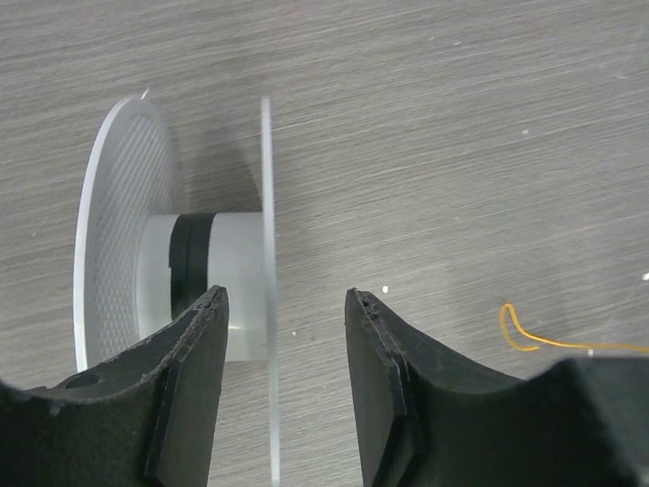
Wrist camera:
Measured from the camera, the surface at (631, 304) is 382 millimetres away.
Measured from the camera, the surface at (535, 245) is 370 millimetres away.
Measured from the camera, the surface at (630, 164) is 379 millimetres away.
